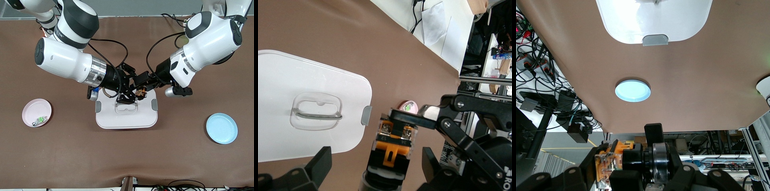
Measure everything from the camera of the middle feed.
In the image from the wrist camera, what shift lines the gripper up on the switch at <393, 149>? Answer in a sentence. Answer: To line the gripper up with the switch at <393, 149>, it should move 0.014 m to the right and 0.038 m up.
